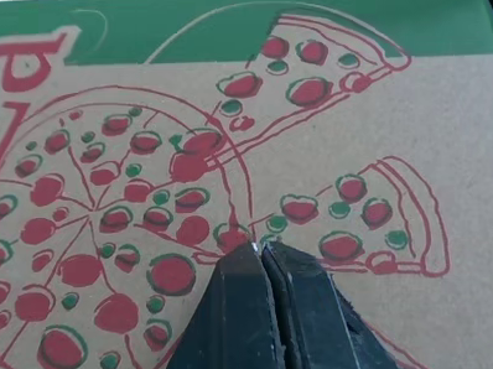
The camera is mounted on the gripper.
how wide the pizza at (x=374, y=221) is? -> My estimate is 3.7 centimetres.
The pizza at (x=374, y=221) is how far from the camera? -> That's 11.1 centimetres.
